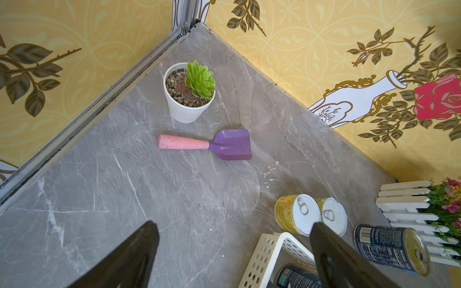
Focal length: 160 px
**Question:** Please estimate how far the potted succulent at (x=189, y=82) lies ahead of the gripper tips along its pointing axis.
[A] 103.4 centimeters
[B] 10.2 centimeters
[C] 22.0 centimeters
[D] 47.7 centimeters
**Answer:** [C] 22.0 centimeters

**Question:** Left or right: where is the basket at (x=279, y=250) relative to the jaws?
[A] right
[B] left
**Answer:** [A] right

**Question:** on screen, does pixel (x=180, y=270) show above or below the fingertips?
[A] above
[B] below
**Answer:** [B] below

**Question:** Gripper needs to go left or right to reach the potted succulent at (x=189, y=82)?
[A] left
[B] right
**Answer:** [A] left

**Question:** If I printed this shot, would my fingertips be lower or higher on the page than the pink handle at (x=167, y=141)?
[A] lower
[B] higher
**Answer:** [A] lower

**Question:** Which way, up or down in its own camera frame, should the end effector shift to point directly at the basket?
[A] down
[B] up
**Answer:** [A] down

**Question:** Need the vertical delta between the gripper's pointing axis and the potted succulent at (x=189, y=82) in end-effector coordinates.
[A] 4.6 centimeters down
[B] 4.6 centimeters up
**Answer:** [B] 4.6 centimeters up

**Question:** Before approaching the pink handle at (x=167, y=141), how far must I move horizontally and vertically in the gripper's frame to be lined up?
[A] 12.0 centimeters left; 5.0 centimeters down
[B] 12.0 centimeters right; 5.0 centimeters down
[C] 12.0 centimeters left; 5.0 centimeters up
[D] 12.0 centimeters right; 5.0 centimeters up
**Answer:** [A] 12.0 centimeters left; 5.0 centimeters down

